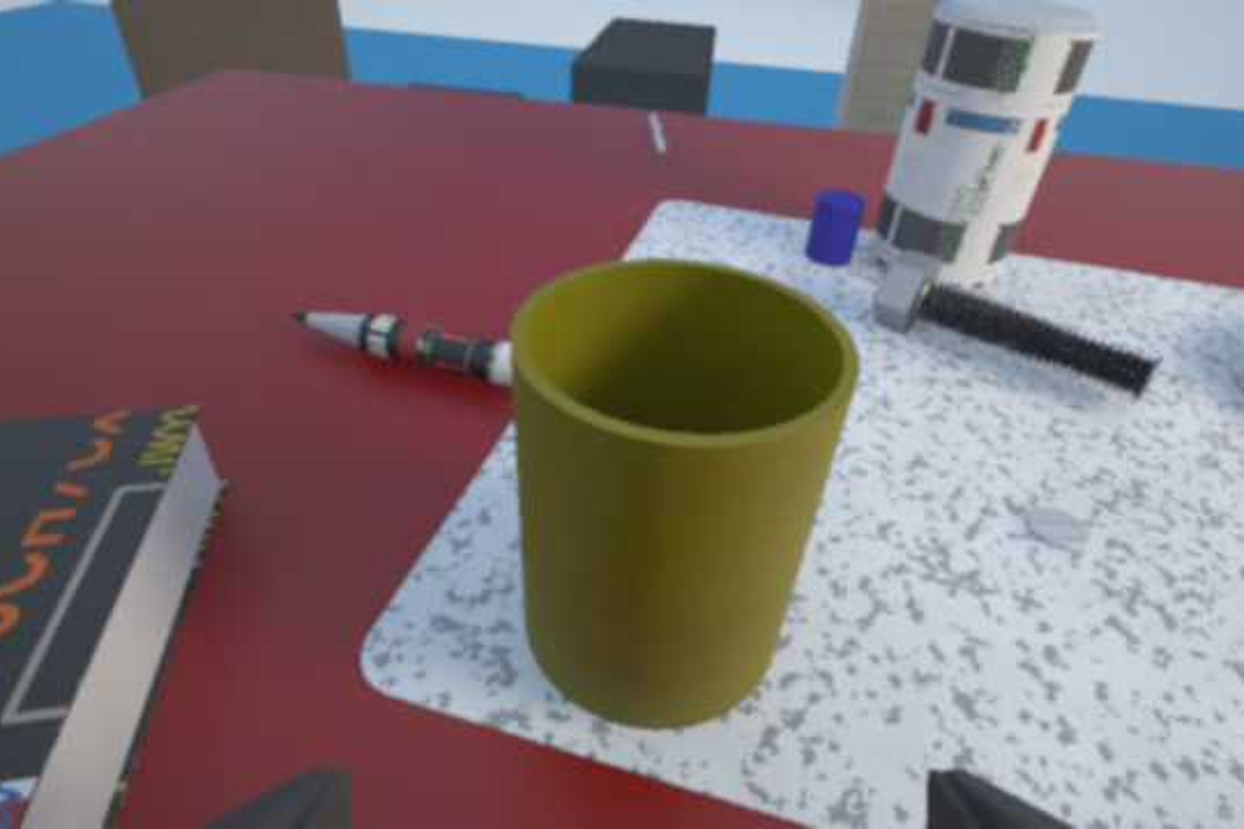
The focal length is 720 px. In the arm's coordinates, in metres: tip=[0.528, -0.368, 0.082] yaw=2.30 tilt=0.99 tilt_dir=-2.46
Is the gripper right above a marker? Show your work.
Marker: pixel (420, 344)
Spot straight below the gripper: below the picture
Gap right in the picture ~ -0.078 m
Gap up in the picture ~ 0.185 m
Picture right, in the arm's axes = (cos(yaw), sin(yaw)) = (cos(2.30), sin(2.30)) = (-0.666, 0.746)
Picture up, in the arm's axes = (-sin(yaw), cos(yaw)) = (-0.746, -0.666)
Move = gap right * picture right + gap up * picture up = -0.078 * (-0.666, 0.746) + 0.185 * (-0.746, -0.666) = (-0.086, -0.181) m
Target = tip + move = (0.528, -0.368) + (-0.086, -0.181) = (0.442, -0.549) m
Distance to move = sqrt((-0.086)**2 + (-0.181)**2) = 0.200 m
Lined up (within 0.02 m)? 0.200 >= 0.02, so no
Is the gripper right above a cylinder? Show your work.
Cylinder: pixel (835, 229)
Spot straight below the gripper: below the picture
Gap right in the picture ~ 0.104 m
Gap up in the picture ~ 0.296 m
Picture right, in the arm's axes = (cos(yaw), sin(yaw)) = (cos(2.30), sin(2.30)) = (-0.666, 0.746)
Picture up, in the arm's axes = (-sin(yaw), cos(yaw)) = (-0.746, -0.666)
Move = gap right * picture right + gap up * picture up = 0.104 * (-0.666, 0.746) + 0.296 * (-0.746, -0.666) = (-0.290, -0.120) m
Target = tip + move = (0.528, -0.368) + (-0.290, -0.120) = (0.238, -0.488) m
Distance to move = sqrt((-0.290)**2 + (-0.120)**2) = 0.314 m
Lined up (within 0.02 m)? 0.314 >= 0.02, so no
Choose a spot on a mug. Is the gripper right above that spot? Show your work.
Mug: pixel (660, 514)
Spot straight below the gripper: below the picture
Gap right in the picture ~ 0.003 m
Gap up in the picture ~ 0.043 m
Picture right, in the arm's axes = (cos(yaw), sin(yaw)) = (cos(2.30), sin(2.30)) = (-0.666, 0.746)
Picture up, in the arm's axes = (-sin(yaw), cos(yaw)) = (-0.746, -0.666)
Move = gap right * picture right + gap up * picture up = 0.003 * (-0.666, 0.746) + 0.043 * (-0.746, -0.666) = (-0.034, -0.026) m
Target = tip + move = (0.528, -0.368) + (-0.034, -0.026) = (0.494, -0.394) m
Distance to move = sqrt((-0.034)**2 + (-0.026)**2) = 0.043 m
Lined up (within 0.02 m)? 0.043 >= 0.02, so no
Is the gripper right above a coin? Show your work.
Coin: pixel (1056, 528)
Spot straight below the gripper: below the picture
Gap right in the picture ~ 0.137 m
Gap up in the picture ~ 0.113 m
Picture right, in the arm's axes = (cos(yaw), sin(yaw)) = (cos(2.30), sin(2.30)) = (-0.666, 0.746)
Picture up, in the arm's axes = (-sin(yaw), cos(yaw)) = (-0.746, -0.666)
Move = gap right * picture right + gap up * picture up = 0.137 * (-0.666, 0.746) + 0.113 * (-0.746, -0.666) = (-0.176, 0.027) m
Target = tip + move = (0.528, -0.368) + (-0.176, 0.027) = (0.352, -0.341) m
Distance to move = sqrt((-0.176)**2 + 0.027**2) = 0.178 m
Lined up (within 0.02 m)? 0.178 >= 0.02, so no
